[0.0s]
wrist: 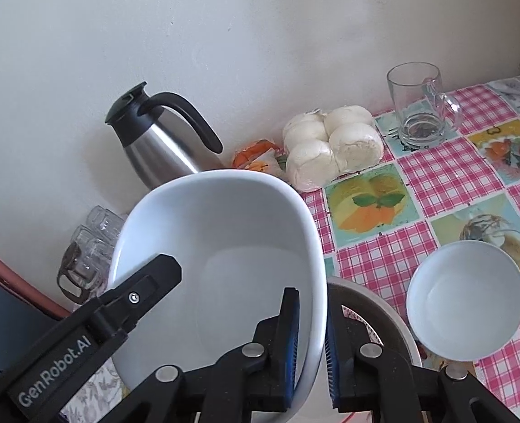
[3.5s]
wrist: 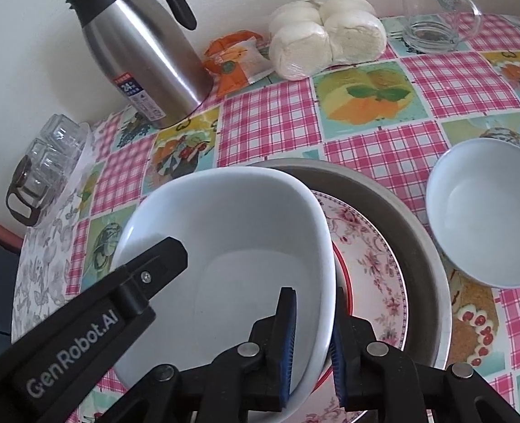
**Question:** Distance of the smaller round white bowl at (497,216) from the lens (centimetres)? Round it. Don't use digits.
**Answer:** Fifteen centimetres

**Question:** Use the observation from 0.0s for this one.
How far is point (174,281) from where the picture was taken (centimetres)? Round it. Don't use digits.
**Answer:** Fourteen centimetres

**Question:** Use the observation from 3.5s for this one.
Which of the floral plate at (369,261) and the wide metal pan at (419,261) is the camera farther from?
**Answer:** The floral plate

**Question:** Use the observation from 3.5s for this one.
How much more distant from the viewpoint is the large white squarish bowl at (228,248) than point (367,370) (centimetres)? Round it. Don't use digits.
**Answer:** Ten centimetres

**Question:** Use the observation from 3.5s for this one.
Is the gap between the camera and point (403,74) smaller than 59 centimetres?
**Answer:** Yep

